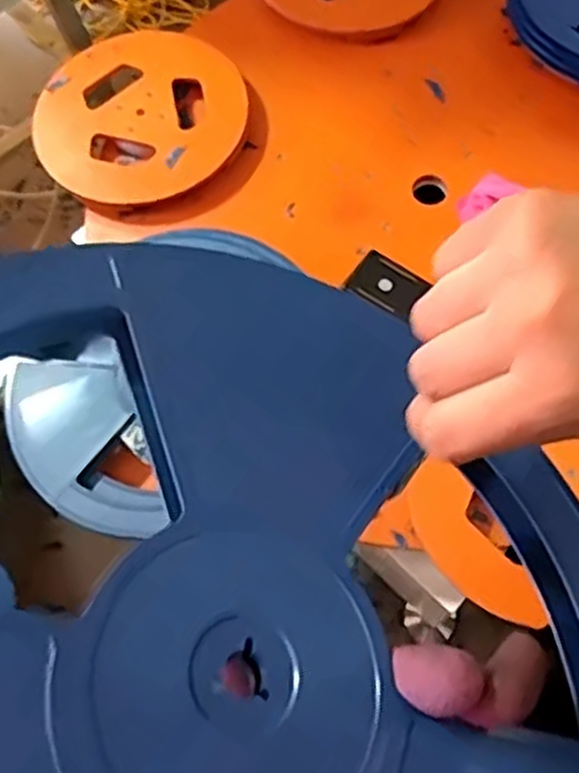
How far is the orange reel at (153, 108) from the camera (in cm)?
104.6
